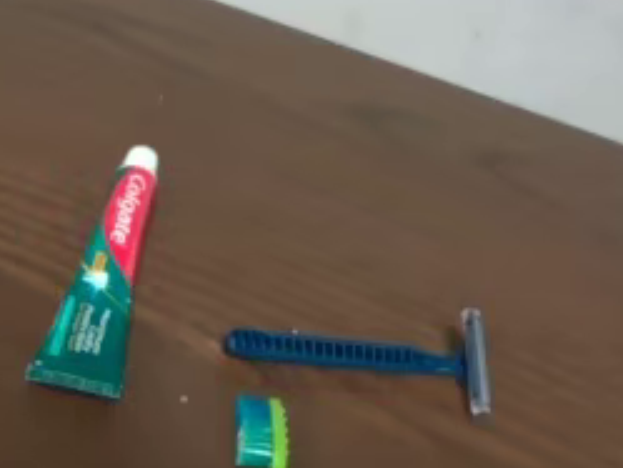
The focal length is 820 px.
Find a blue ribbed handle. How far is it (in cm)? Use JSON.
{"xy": [251, 344], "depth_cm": 33.2}
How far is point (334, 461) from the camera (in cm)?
30.0
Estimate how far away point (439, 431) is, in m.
0.325
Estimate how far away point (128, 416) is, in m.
0.293
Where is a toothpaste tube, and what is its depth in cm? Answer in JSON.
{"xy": [81, 361], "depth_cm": 29.7}
